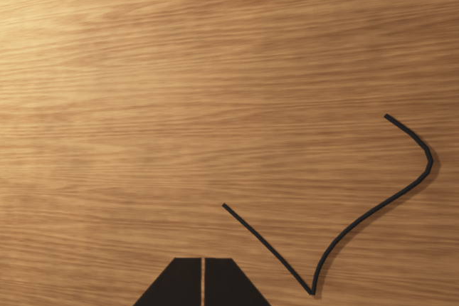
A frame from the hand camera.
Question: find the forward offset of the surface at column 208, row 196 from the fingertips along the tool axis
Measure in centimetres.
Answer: 27.7 cm.

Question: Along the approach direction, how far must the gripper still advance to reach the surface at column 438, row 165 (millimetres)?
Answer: 219 mm.

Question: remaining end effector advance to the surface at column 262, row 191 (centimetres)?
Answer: 26.0 cm.

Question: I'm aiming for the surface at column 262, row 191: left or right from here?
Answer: Right.

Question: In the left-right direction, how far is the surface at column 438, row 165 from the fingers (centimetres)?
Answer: Right 20.7 cm.

